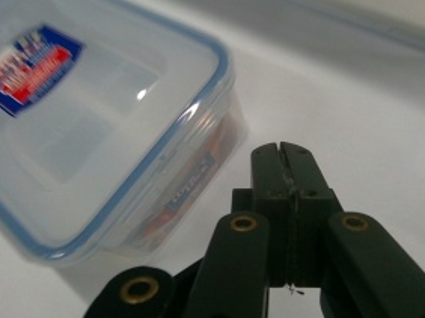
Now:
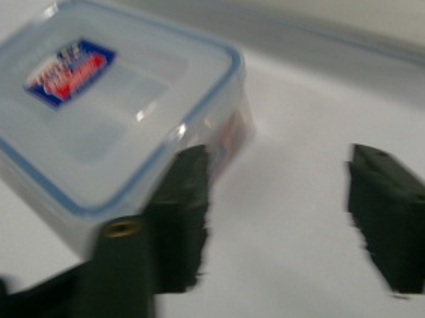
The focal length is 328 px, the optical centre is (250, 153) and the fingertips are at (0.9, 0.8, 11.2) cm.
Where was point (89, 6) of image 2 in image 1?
out of view
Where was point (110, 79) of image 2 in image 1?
[77, 78]
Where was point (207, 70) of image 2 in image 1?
[190, 70]
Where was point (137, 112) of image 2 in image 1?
[112, 119]
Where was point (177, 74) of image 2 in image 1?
[155, 75]
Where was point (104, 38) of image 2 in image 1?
[69, 25]
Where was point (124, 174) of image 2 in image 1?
[93, 201]
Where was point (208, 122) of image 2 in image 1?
[193, 135]
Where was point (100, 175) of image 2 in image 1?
[65, 202]
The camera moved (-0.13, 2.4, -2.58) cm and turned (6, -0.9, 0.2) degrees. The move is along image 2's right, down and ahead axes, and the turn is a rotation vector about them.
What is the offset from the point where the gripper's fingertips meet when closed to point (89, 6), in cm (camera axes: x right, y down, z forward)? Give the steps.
Same point in image 1: out of view, so can't triangulate
Depth ≈ 24.5 cm
Right of the camera = (x − centre x) × depth ÷ focal length = (89 − 250) × 24.5 ÷ 328 = -12.0 cm
Down from the camera = (y − centre y) × depth ÷ focal length = (6 − 153) × 24.5 ÷ 328 = -11.0 cm
From the fingertips = (right, down, depth) − fingertips = (-12.0, -11.0, 24.5) − (0.9, 0.8, 11.2) = (-12.9, -11.8, 13.3) cm
Would closing now pinch that exact spot? no
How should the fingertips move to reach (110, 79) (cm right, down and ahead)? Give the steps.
Same point in image 1: (77, 78)
Lens distortion: small
Corrected for the turn = (77, 78) rotated by (-6, 0.9, -0.2) degrees = (86, 114)
Parallax in y = 114 − 79 = 35 px
Pixels from centre = 114 − 153 = -39 px
Depth = (focal length × move down − pixels from centre × move ahead) ÷ parallax = (328 × 2.4 − (-39) × (-2.58)) ÷ 35 = (787.2 − 100.62) ÷ 35 = 686.58 ÷ 35 = 19.6 cm
Right of the camera = (x − centre x) × depth ÷ focal length = (110 − 250) × 19.6 ÷ 328 = -8.4 cm
Down from the camera = (y − centre y) × depth ÷ focal length = (79 − 153) × 19.6 ÷ 328 = -4.4 cm
From the fingertips = (right, down, depth) − fingertips = (-8.4, -4.4, 19.6) − (0.9, 0.8, 11.2) = (-9.3, -5.2, 8.4) cm
Would closing now pinch that exact spot? no
